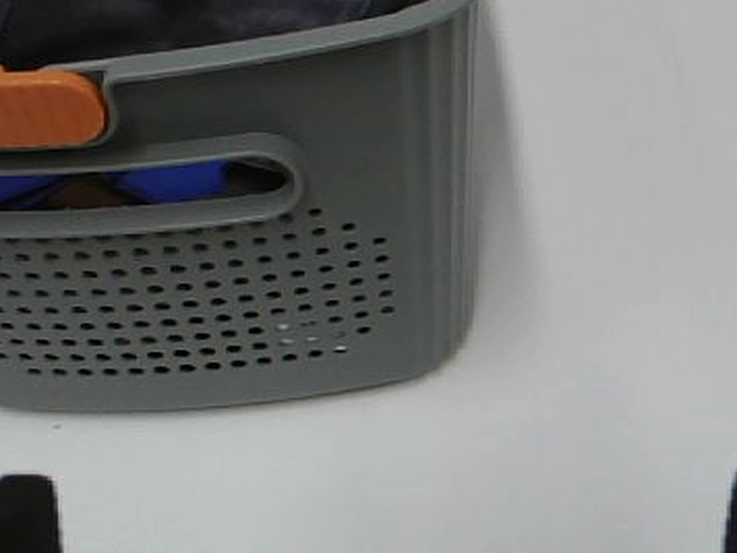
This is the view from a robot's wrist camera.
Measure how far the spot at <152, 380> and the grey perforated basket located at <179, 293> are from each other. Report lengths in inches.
~2.4 inches.
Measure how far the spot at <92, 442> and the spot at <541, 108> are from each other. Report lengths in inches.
~11.5 inches.
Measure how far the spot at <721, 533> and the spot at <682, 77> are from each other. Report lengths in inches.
~10.7 inches.
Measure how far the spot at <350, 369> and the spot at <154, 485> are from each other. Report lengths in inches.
~3.7 inches.
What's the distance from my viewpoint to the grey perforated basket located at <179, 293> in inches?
~14.8 inches.
